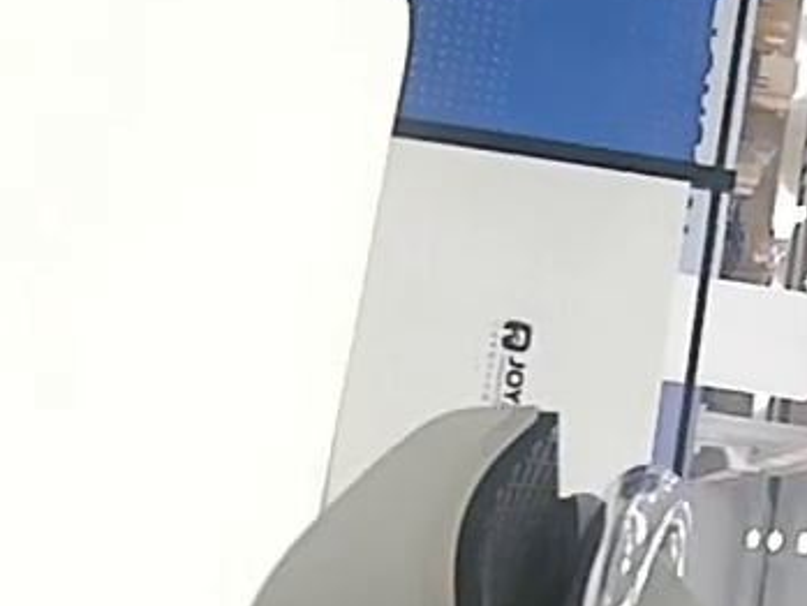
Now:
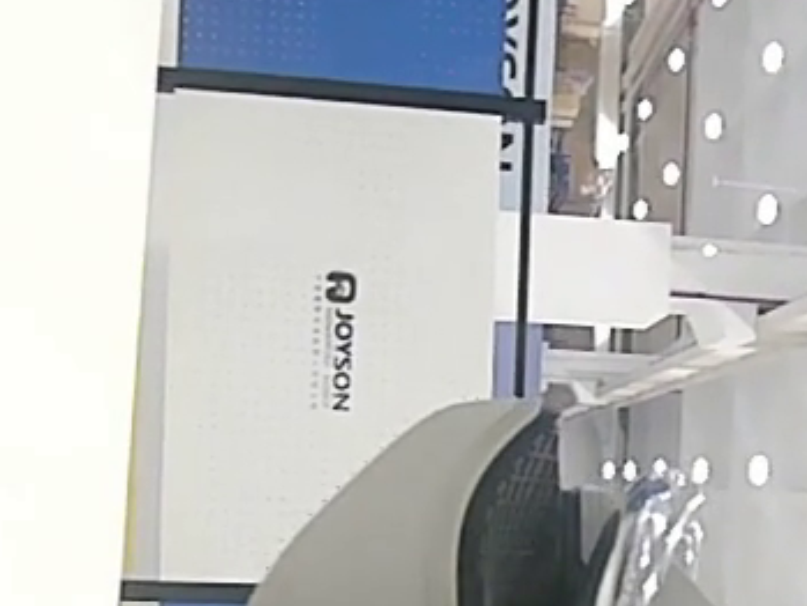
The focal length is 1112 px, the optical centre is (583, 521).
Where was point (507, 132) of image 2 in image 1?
[693, 198]
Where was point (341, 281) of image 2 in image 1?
[517, 330]
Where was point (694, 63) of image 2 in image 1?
out of view
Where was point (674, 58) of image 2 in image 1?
out of view
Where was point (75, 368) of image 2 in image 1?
[289, 406]
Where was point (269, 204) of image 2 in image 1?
[455, 250]
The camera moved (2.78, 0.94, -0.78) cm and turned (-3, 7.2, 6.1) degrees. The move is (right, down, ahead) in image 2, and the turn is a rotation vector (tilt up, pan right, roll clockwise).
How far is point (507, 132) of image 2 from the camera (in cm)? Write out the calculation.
Match in image 1: (693, 198)
Lens distortion: small
Corrected for the turn = (693, 198) rotated by (3, -7.2, -6.1) degrees = (515, 132)
Disparity in x = 515 - 507 = 8 px, too small to triangulate
Depth ≈ 317.1 cm
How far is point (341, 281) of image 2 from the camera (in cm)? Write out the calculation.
Match in image 1: (517, 330)
Lens distortion: small
Corrected for the turn = (517, 330) rotated by (3, -7.2, -6.1) degrees = (350, 282)
Disparity in x = 350 - 341 = 9 px, too small to triangulate
Depth ≈ 316.3 cm
